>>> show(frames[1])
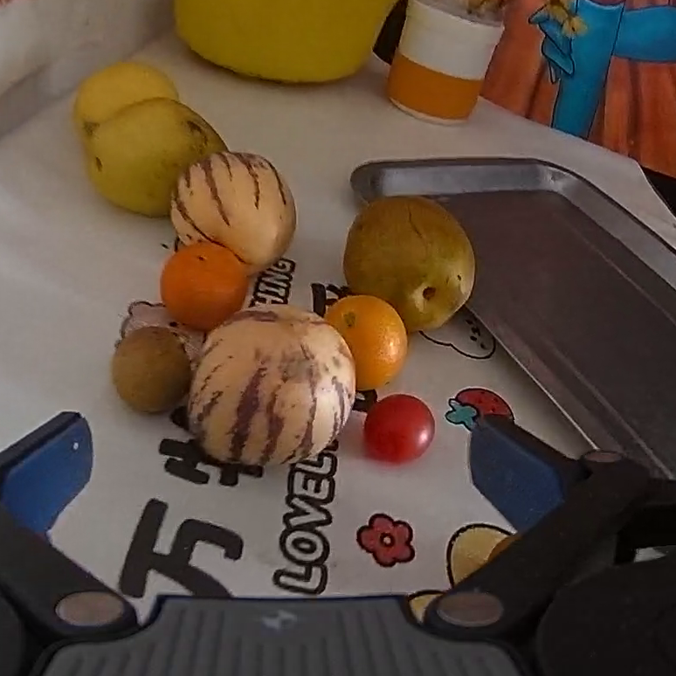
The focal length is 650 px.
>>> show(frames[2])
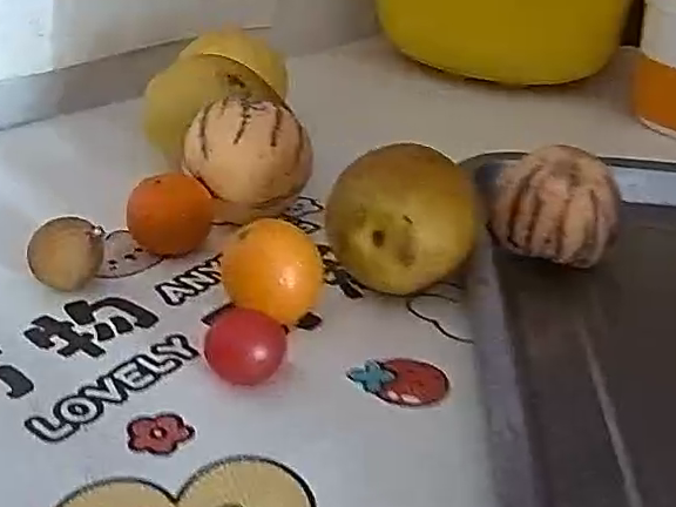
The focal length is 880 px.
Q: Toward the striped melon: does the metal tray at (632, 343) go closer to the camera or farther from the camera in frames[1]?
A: closer
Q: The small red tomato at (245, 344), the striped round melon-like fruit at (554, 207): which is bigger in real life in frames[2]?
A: striped round melon-like fruit
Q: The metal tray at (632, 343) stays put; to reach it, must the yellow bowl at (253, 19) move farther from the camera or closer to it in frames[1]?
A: closer
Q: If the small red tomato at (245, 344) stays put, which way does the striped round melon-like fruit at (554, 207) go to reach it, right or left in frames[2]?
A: left
